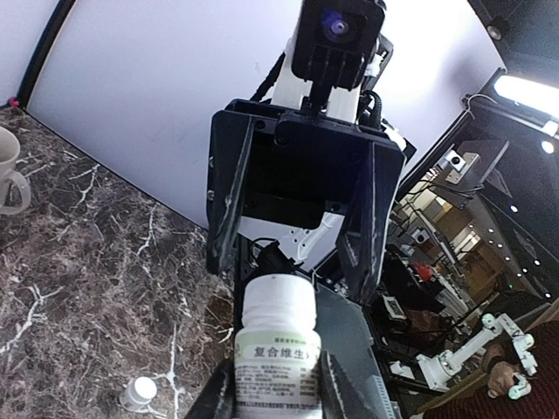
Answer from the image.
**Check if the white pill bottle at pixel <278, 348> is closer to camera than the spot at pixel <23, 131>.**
yes

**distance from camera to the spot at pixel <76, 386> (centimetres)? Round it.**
approximately 27 centimetres

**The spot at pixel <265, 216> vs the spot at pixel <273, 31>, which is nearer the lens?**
the spot at pixel <265, 216>

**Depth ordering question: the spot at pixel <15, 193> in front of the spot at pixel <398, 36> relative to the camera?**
yes

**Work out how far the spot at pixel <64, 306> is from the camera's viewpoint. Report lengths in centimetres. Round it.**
approximately 34 centimetres

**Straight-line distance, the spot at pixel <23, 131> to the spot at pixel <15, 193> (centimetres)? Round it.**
approximately 21 centimetres

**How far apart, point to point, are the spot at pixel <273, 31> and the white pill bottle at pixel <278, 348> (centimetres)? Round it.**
approximately 68 centimetres

